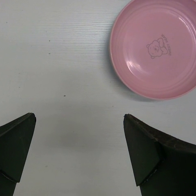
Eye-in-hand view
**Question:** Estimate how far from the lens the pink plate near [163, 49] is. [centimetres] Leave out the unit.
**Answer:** 33.4

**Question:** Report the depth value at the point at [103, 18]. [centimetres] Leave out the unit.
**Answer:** 32.9

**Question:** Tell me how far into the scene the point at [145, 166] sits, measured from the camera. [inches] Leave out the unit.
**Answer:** 3.9

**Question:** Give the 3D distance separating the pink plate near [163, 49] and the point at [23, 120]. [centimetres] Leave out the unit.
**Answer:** 30.7

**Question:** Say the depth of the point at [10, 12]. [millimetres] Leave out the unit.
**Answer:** 315

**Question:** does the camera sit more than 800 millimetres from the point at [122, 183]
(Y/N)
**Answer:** N

